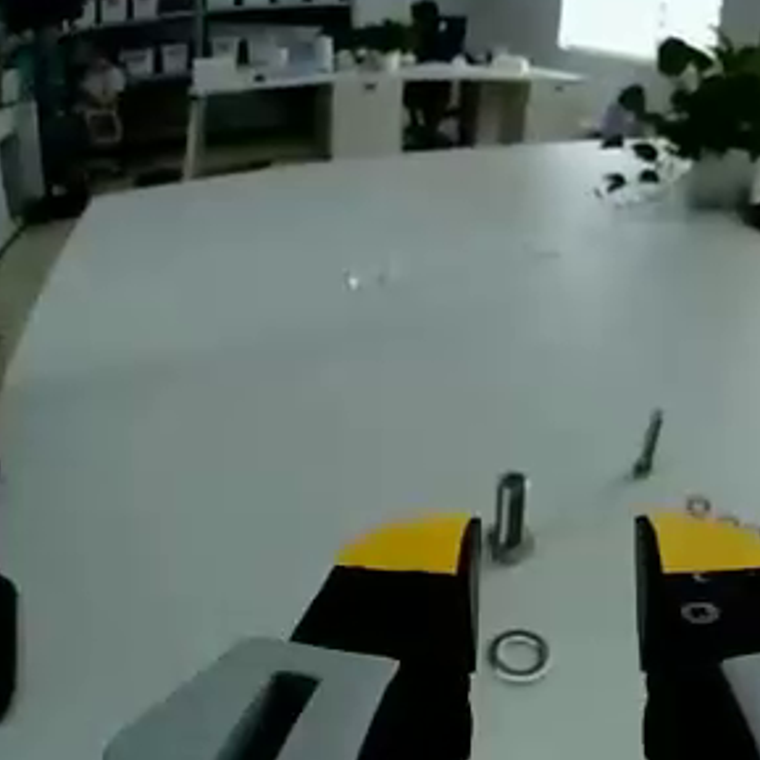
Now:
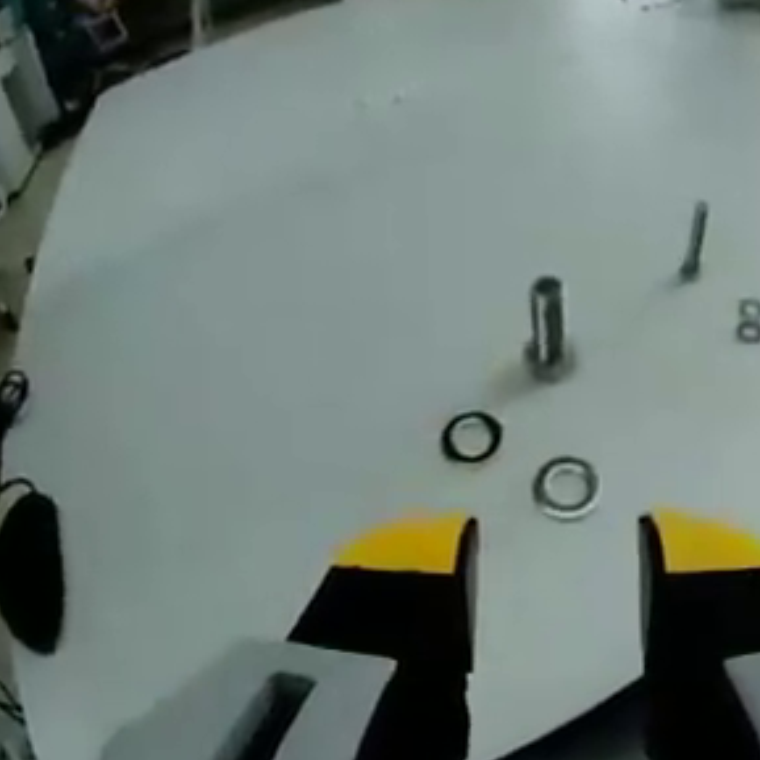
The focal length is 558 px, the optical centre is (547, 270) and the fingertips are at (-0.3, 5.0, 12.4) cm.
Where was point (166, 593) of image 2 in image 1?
[120, 694]
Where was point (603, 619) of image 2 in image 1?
out of view
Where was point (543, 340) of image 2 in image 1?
[504, 526]
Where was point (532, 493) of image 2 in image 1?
[487, 658]
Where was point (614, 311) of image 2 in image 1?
[570, 501]
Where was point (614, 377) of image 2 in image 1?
[568, 561]
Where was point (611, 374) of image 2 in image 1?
[565, 558]
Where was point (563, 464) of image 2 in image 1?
[516, 636]
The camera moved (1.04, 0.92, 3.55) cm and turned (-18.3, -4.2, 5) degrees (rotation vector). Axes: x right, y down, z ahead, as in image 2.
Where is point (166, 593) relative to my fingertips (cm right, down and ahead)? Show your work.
Match in image 1: (120, 694)
Lens distortion: too large to triangulate
Estimated depth ≈ 22.1 cm
Right of the camera ≈ -21.6 cm
Down from the camera ≈ 18.3 cm
Offset = (right, down, depth) − fingertips = (-21.6, 18.3, 22.1) − (-0.3, 5.0, 12.4) = (-21.3, 13.3, 9.7) cm
Would the fingertips close on that exact spot? no
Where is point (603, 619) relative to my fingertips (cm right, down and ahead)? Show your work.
Match in image 1: out of view, so can't triangulate
Estimated depth ≈ 22.8 cm
Right of the camera ≈ 2.6 cm
Down from the camera ≈ 16.6 cm
Offset = (right, down, depth) − fingertips = (2.6, 16.6, 22.8) − (-0.3, 5.0, 12.4) = (2.9, 11.6, 10.4) cm
Would the fingertips close on that exact spot? no
